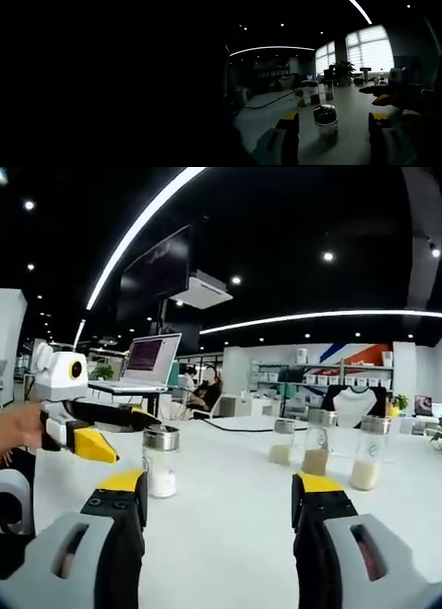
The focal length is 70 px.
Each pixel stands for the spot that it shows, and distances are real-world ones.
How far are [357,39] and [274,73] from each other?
499.4 centimetres

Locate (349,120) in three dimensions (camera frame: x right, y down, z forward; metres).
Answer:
(0.049, 0.125, 0.211)

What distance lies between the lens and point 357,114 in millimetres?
237

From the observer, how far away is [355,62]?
2537mm

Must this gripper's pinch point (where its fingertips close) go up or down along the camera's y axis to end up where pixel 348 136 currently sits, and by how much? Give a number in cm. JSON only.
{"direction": "down", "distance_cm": 8.1}

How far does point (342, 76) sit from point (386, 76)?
5.515 ft

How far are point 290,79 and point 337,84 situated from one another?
30.42 inches

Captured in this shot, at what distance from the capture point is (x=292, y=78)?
1051 millimetres

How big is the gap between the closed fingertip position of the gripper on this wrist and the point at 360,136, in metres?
0.103

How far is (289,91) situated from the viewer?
29.61 inches

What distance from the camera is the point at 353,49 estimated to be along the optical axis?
253.0 centimetres

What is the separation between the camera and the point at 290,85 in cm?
100.9

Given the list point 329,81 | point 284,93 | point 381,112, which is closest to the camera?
point 381,112

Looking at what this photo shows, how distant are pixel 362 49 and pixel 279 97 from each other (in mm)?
2672

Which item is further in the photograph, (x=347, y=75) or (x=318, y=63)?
(x=318, y=63)

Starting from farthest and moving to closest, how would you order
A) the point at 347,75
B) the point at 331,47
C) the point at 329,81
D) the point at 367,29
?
the point at 331,47 → the point at 367,29 → the point at 347,75 → the point at 329,81

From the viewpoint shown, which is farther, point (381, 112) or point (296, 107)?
point (296, 107)

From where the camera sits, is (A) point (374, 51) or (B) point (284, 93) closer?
(B) point (284, 93)

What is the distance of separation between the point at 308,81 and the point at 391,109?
3.034m

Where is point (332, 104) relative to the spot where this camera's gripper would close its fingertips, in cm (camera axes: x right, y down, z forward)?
(-0.7, 6.5, 23.5)

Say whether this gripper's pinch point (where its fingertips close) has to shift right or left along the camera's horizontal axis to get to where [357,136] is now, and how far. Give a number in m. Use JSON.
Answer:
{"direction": "right", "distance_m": 0.057}

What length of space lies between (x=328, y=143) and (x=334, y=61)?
3333 mm

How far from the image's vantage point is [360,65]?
2.418m

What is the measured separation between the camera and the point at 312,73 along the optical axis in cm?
459.8

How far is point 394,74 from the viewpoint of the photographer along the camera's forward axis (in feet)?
0.579

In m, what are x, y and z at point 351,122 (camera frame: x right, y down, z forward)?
(0.053, 0.126, 0.195)

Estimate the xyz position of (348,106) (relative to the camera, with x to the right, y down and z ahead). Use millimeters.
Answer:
(65, 113, 326)
